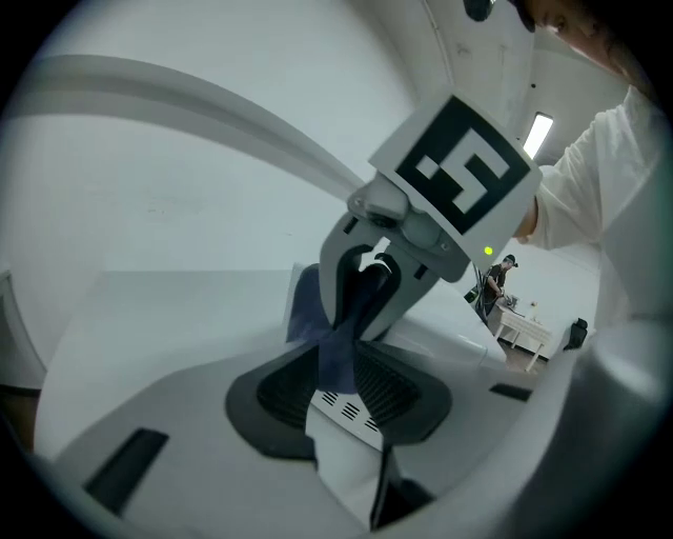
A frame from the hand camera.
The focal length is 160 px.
est. distance the cloth at (314,315) to the surface at (357,185): 1.239 meters
the surface at (383,135) or the surface at (279,160) in front: the surface at (279,160)
nearer of the cloth at (314,315) and the surface at (415,220): the surface at (415,220)
